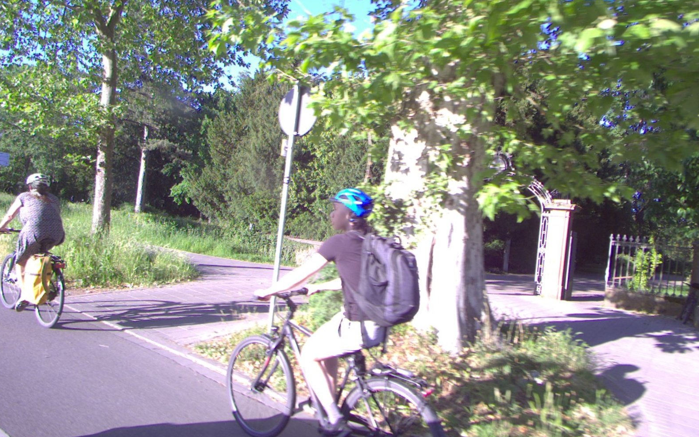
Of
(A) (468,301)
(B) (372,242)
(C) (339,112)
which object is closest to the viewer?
(B) (372,242)

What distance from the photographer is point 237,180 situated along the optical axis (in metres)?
34.6

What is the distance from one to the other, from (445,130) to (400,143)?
0.53 metres

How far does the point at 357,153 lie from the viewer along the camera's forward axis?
23359 mm

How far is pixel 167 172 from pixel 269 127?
3674 cm

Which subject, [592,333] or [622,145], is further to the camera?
[592,333]

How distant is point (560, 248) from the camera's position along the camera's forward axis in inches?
559

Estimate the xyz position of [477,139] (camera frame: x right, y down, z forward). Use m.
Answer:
(1.46, -0.86, 4.91)

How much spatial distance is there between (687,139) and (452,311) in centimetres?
274

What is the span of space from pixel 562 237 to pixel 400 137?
36.9 ft

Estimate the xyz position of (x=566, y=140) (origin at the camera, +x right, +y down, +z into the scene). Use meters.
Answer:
(2.50, -0.86, 4.98)

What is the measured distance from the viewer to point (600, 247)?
39628mm

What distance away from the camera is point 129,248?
9522 millimetres

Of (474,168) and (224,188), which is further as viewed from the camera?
(224,188)

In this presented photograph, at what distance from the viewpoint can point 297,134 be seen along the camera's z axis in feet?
17.2

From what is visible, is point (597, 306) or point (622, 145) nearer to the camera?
point (622, 145)

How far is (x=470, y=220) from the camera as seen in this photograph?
4815 millimetres

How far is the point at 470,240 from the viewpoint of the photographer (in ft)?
15.5

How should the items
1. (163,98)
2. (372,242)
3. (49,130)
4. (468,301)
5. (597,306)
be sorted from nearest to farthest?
(372,242)
(468,301)
(49,130)
(163,98)
(597,306)

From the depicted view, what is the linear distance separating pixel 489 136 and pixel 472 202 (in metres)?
0.72

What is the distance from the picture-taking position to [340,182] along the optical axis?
26166 millimetres

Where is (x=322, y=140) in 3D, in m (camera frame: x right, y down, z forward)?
(-0.35, -0.98, 5.76)

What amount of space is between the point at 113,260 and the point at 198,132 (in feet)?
185
